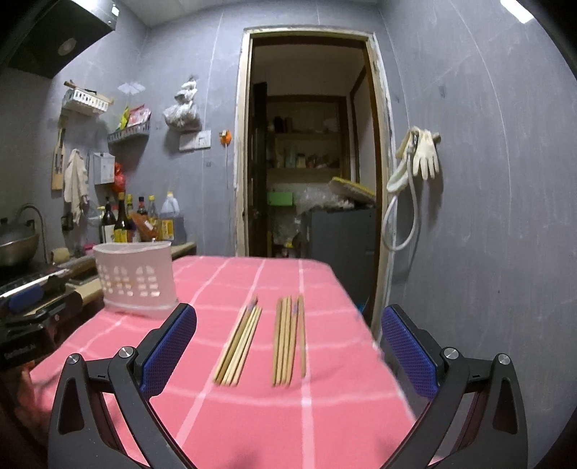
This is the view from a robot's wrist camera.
Prompt: between the spot at pixel [285, 234] and the spot at pixel [194, 113] which is further from camera
Response: The spot at pixel [285, 234].

Prompt: Could you estimate how far the spot at pixel [395, 128] is from the camera? Roughly is fine.
Response: Approx. 0.9 m.

Prompt: How distant is the spot at pixel [395, 128] from the spot at pixel [194, 113]? Roughly is fine.
Response: Approx. 1.0 m.

Prompt: Tell me the distance from the viewpoint to the spot at pixel [317, 251]. Roughly is fine.
Response: Approx. 1.4 m.

Prompt: How far away does the spot at pixel [133, 91] sit from the point where this was shot? Roughly is fine.
Response: Approx. 0.9 m.

Prompt: How far from the spot at pixel [357, 155] is the spot at pixel [317, 251]? Roughly is fine.
Response: Approx. 1.2 m.

